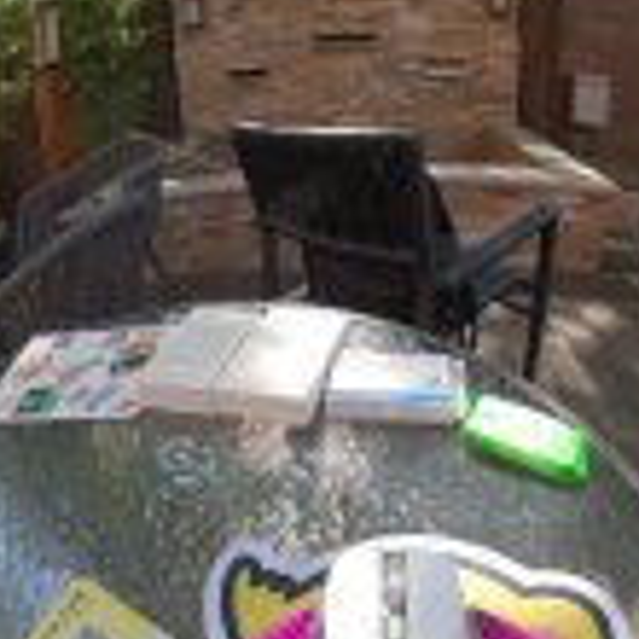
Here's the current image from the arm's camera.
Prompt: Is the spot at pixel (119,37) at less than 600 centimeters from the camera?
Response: Yes.

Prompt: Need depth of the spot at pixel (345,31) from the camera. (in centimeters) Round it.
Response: 339 centimeters.

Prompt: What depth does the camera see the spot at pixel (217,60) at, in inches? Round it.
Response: 140 inches.

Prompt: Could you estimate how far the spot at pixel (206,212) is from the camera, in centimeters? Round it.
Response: 229 centimeters.

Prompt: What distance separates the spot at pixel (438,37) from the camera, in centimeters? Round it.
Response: 334 centimeters.

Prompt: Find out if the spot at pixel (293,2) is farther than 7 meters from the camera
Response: No.

